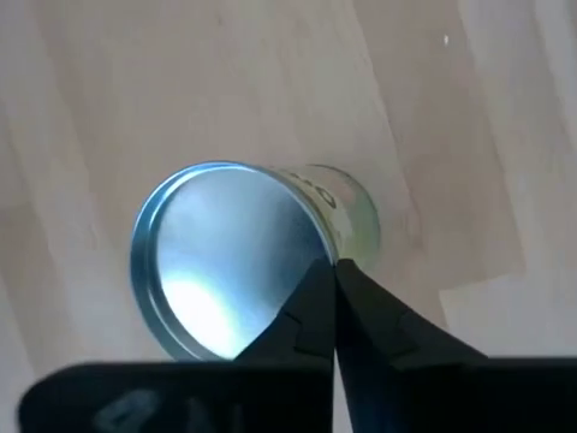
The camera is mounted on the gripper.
Find the distance between the green can @ [236, 260] and the camera. Measure in cm. Answer in a sentence.
The green can @ [236, 260] sits 12.0 centimetres from the camera.
How far off is the green can @ [236, 260] from pixel [232, 178]? Measure in cm. Answer in a sentence.
The distance from pixel [232, 178] to the green can @ [236, 260] is 2.5 centimetres.
Does pixel [286, 248] fall at a range of less than 4.9 centimetres from the camera? (yes/no)
No
More than 13 centimetres between the camera and pixel [94, 351]? (yes/no)
Yes
Along the viewing direction, how far away is pixel [251, 301]? Measure in cm. Answer in a sentence.
Along the camera's viewing axis, pixel [251, 301] is 12.0 centimetres out.
